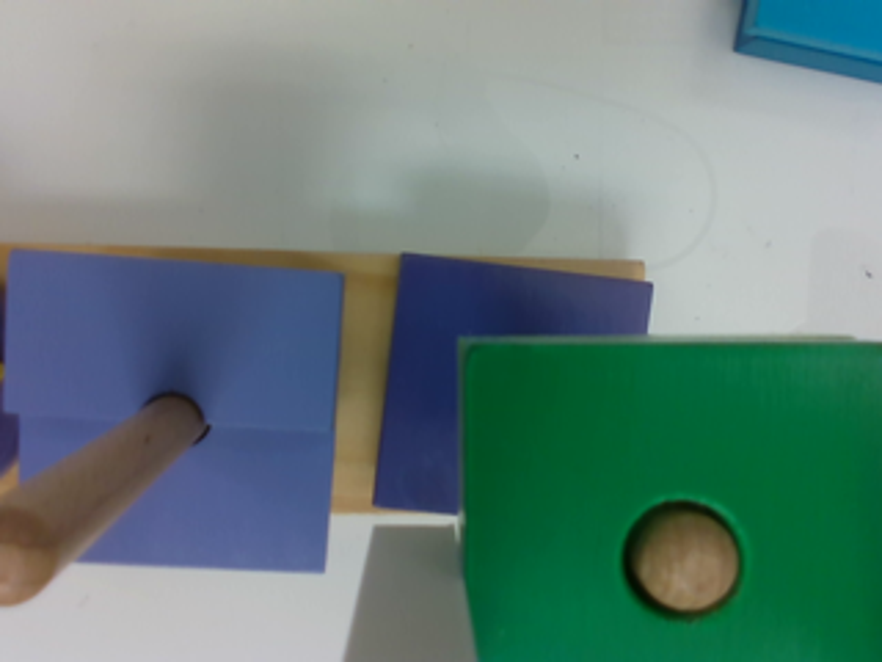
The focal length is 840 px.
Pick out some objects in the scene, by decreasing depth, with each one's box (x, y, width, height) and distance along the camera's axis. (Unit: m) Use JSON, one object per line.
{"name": "blue block", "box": [375, 254, 278, 259], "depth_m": 0.264}
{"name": "blue block", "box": [0, 411, 19, 63], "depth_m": 0.254}
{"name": "blue block", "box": [6, 251, 336, 320], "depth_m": 0.201}

